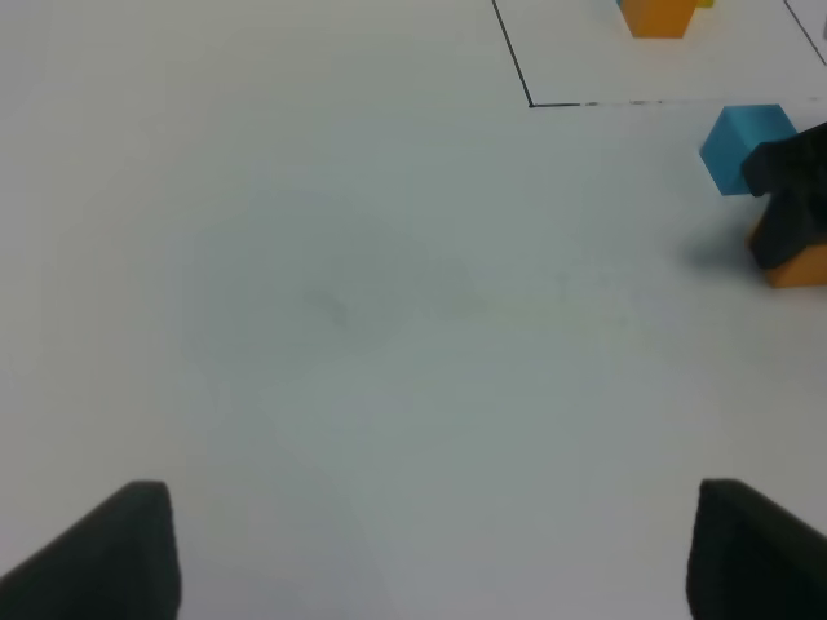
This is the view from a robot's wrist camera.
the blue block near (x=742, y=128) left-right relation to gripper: Right.
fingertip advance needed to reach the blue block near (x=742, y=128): 37.6 centimetres.
